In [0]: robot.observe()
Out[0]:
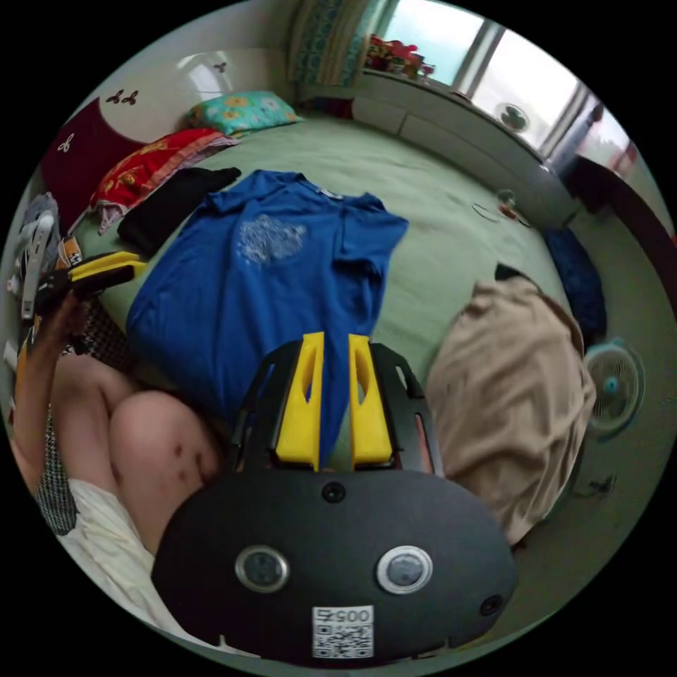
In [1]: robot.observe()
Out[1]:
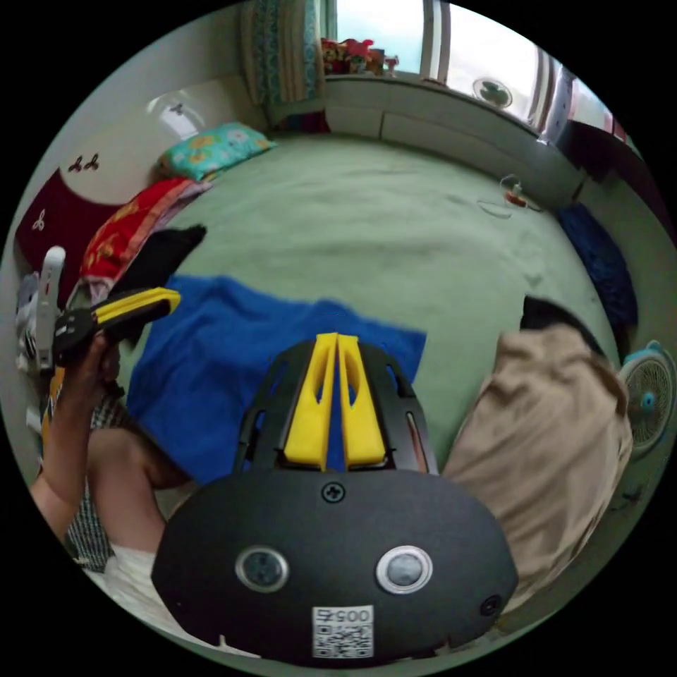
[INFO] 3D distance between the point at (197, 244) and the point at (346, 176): 21.3 inches
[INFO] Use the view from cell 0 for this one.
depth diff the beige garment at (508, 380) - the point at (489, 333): -1.8 inches
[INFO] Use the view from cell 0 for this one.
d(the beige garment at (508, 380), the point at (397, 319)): 8.4 inches
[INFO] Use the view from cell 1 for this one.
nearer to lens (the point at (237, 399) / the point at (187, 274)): the point at (237, 399)
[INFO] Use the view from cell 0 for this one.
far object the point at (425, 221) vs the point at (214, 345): the point at (425, 221)
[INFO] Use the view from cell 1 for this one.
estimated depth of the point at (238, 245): 15.7 inches
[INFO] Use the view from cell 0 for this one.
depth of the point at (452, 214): 21.7 inches
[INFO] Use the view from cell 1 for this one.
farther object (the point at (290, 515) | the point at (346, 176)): the point at (346, 176)
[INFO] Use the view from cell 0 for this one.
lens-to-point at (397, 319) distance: 13.7 inches
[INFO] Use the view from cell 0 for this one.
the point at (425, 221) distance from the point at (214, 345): 24.0 inches
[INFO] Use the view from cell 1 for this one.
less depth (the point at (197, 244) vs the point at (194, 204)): the point at (197, 244)
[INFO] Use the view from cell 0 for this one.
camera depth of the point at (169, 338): 11.2 inches
